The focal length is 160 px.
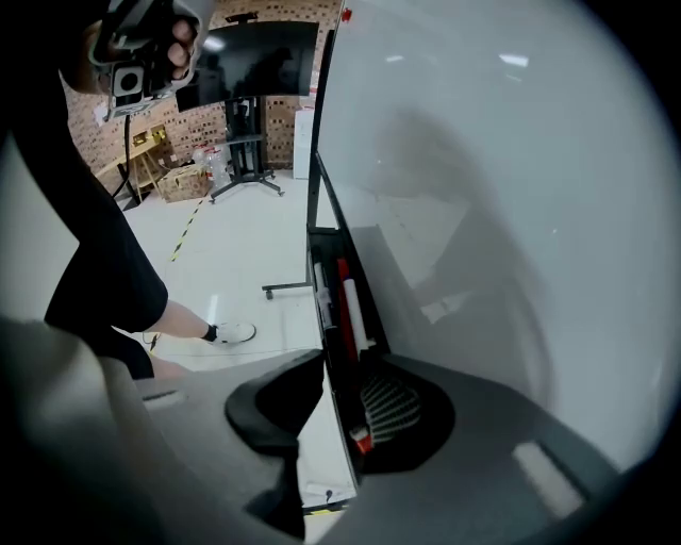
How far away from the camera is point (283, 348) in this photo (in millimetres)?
835

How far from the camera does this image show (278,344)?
2.763 feet

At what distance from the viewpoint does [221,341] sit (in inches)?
29.08

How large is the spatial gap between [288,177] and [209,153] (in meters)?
1.03

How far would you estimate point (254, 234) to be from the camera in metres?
1.26

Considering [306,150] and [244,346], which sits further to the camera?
[306,150]

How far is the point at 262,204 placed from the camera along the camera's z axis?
1498 millimetres

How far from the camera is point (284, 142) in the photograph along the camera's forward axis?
1715mm

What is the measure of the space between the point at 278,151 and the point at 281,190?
692 millimetres

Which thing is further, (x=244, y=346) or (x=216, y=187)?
(x=216, y=187)

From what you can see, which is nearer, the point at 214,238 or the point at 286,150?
the point at 214,238

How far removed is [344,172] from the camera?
20.1 cm

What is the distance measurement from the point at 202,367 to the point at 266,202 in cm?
154.2

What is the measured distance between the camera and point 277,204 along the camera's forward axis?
60.66 inches

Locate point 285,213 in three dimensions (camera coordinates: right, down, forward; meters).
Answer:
(-0.547, -0.579, 1.484)

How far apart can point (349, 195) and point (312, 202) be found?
0.39 meters

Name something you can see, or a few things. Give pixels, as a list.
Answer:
- red marker (344,290)
- tray (316,244)
- whiteboard marker (356,314)

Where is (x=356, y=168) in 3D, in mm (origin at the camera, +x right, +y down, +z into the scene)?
(18, -118, 164)
